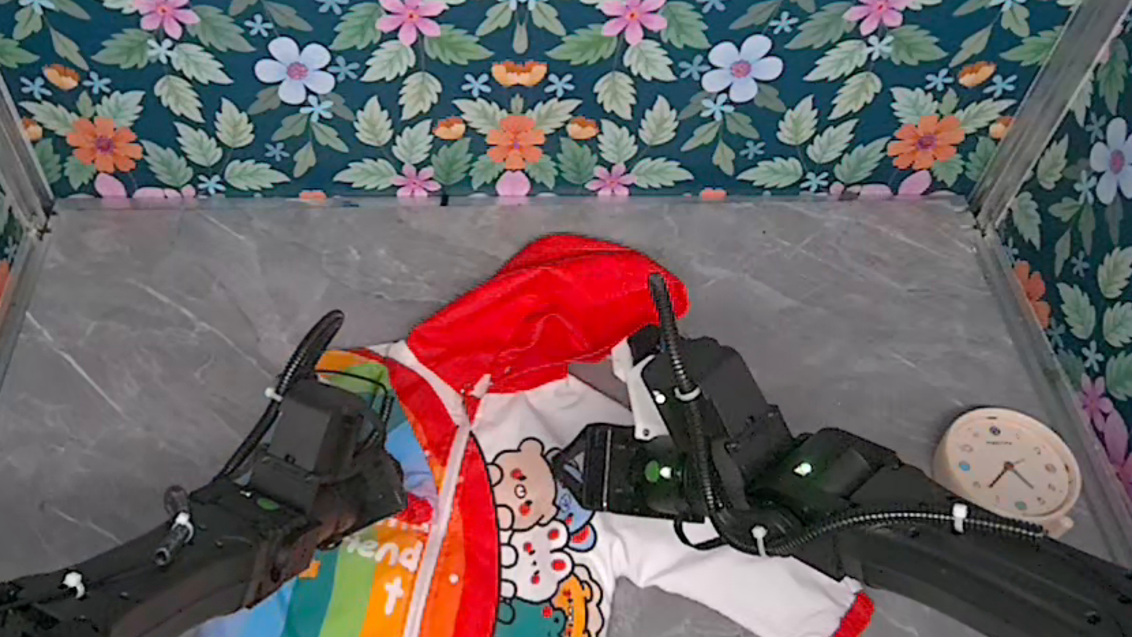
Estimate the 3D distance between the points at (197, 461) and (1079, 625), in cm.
77.3
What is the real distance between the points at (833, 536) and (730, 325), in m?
0.55
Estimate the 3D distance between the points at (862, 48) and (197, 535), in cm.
88.4
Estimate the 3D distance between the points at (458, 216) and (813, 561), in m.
0.71
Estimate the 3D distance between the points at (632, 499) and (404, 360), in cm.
36.9
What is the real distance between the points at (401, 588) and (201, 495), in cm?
30.1
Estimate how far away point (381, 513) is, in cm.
83.9
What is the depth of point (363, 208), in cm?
124.4
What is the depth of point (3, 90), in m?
1.13
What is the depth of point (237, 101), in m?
1.16
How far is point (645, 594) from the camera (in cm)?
91.6
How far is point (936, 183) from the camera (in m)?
1.25
